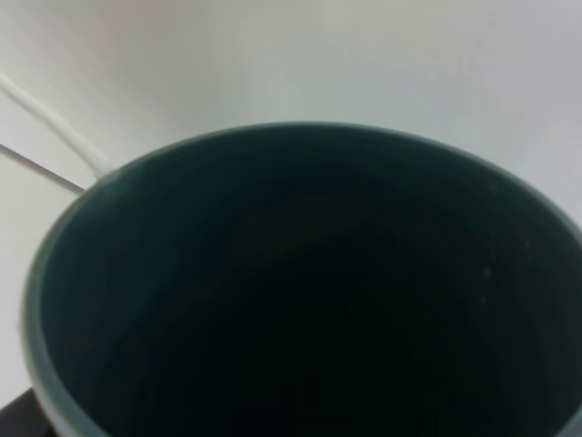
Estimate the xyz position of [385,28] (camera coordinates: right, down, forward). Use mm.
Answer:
(48, -95, 273)

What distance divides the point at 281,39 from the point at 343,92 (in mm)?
43

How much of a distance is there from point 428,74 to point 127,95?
0.171 m

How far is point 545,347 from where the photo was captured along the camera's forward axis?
101 millimetres

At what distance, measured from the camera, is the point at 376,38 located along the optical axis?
27.6 centimetres

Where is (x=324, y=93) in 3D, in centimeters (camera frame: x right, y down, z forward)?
(1.9, -7.0, 29.8)

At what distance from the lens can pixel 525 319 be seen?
0.355 feet

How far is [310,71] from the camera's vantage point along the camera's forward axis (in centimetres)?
29.3

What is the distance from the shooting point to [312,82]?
297 millimetres

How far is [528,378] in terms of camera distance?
10.7 centimetres

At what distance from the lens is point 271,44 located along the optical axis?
11.42 inches

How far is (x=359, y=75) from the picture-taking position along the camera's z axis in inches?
11.37

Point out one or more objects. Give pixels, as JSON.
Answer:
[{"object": "teal cup", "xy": [299, 292]}]

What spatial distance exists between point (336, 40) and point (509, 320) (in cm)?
20.4
